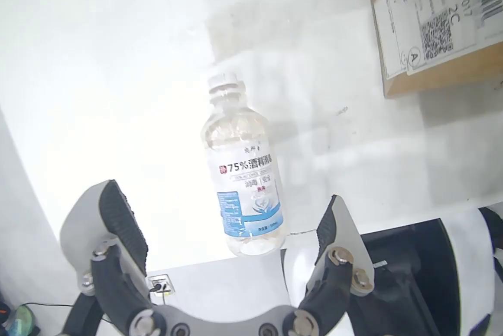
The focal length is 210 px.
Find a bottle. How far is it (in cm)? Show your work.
Pixel: (241, 159)
Edge pixels: (221, 74), (264, 253)
Apparent size = √((264 - 221)² + (253 - 74)²) = 184 px
Physical size ≈ 17.3 cm
Distance = focal length × physical size / apparent size = 210 × 17.3 / 184 = 19.7 cm
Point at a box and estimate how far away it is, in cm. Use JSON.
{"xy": [418, 31], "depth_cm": 13.7}
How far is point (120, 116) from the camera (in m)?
0.250
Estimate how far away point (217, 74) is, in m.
0.225
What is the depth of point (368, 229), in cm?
24.6
